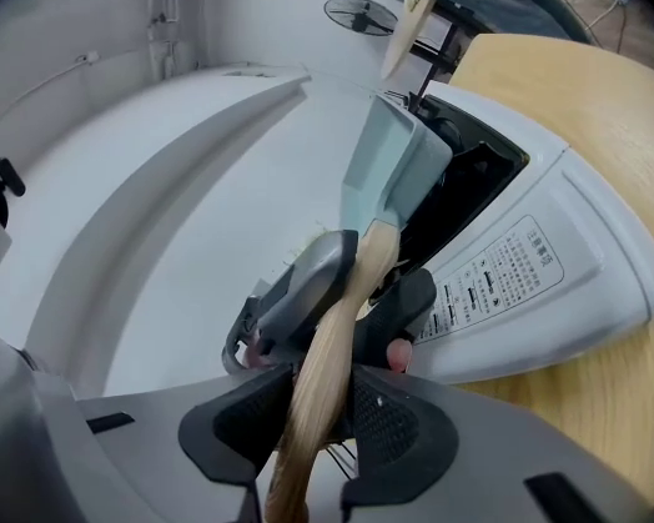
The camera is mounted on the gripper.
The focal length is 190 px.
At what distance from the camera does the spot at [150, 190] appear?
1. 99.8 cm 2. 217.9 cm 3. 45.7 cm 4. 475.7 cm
3

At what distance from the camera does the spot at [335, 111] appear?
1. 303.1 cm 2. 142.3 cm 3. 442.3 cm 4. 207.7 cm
2

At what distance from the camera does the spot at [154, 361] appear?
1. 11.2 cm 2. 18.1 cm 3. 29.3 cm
3

